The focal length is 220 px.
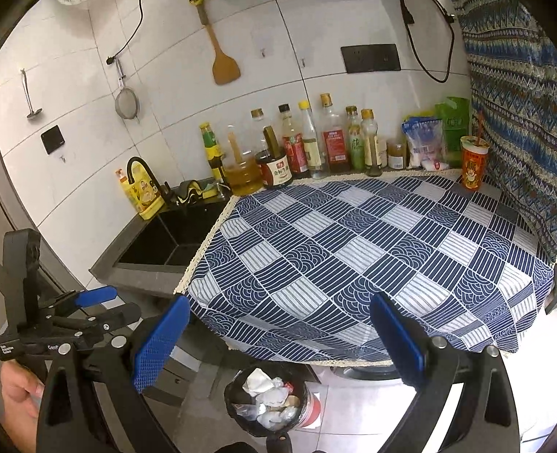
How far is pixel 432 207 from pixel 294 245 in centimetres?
35.4

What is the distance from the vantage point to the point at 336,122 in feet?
2.000

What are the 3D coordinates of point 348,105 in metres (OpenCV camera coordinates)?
(0.215, -0.375, 0.597)

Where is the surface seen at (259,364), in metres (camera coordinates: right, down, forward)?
(-0.062, 0.442, 0.620)

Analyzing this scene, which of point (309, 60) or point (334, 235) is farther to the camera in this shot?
point (309, 60)

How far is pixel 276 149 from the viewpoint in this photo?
645 millimetres

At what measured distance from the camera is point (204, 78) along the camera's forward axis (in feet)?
2.047

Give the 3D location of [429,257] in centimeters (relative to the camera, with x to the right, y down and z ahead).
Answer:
(28.5, 5.7, 35.0)

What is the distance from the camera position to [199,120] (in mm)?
734

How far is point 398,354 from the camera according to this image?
0.079 m

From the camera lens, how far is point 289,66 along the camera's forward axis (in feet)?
1.835

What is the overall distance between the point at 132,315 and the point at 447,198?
0.656 meters

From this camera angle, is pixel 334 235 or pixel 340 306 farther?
pixel 334 235

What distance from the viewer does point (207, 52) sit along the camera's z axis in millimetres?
558

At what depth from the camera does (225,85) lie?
63.2cm

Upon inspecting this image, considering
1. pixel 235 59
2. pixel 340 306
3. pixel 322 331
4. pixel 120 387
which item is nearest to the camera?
pixel 120 387

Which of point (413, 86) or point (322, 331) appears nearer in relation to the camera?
point (322, 331)

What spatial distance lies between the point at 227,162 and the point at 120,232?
56.8 cm

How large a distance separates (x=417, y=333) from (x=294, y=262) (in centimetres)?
37.3

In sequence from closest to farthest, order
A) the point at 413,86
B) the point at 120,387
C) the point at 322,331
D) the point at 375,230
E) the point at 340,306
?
the point at 120,387 < the point at 340,306 < the point at 322,331 < the point at 375,230 < the point at 413,86

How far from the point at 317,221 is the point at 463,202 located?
39.6cm

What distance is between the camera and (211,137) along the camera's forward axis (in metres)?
0.720

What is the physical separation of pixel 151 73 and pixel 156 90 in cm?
8.3
